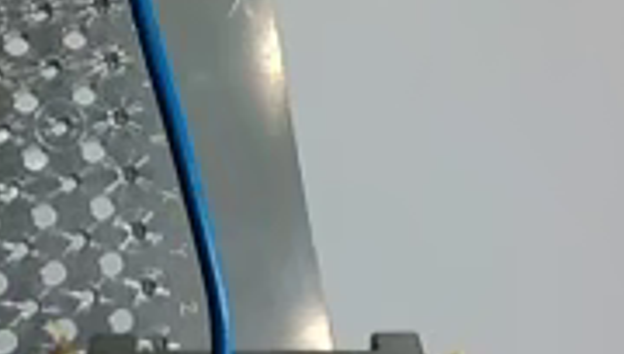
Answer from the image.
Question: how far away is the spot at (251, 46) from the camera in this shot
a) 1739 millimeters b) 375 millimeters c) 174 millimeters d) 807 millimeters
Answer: b)

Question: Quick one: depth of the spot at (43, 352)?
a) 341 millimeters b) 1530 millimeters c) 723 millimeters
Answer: a)

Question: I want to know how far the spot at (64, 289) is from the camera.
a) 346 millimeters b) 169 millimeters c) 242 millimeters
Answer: a)

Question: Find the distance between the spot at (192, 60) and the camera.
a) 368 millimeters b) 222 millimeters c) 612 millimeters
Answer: a)

